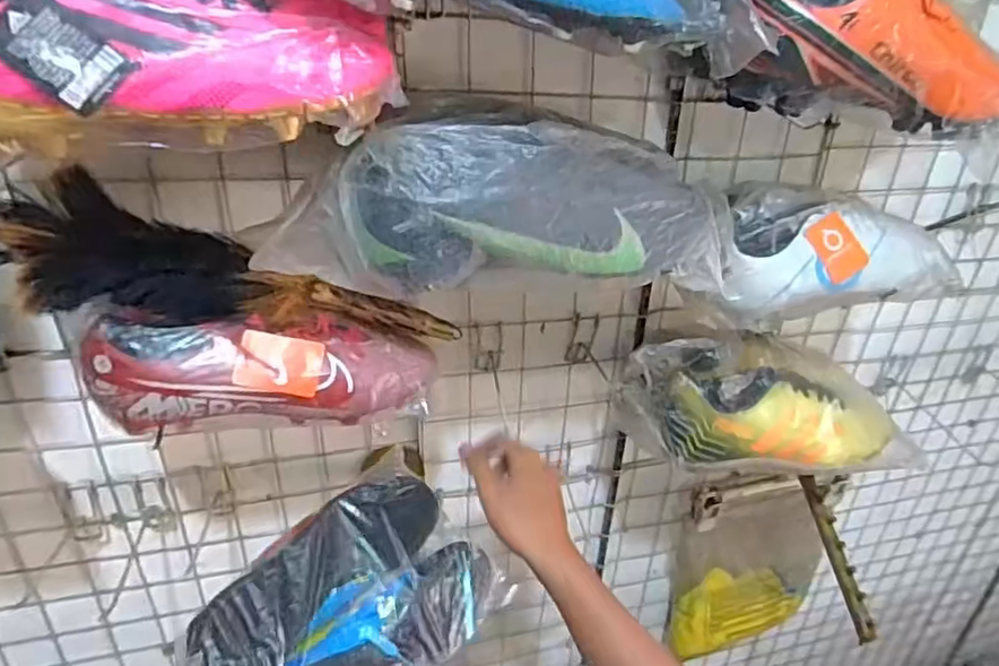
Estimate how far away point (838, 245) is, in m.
0.567
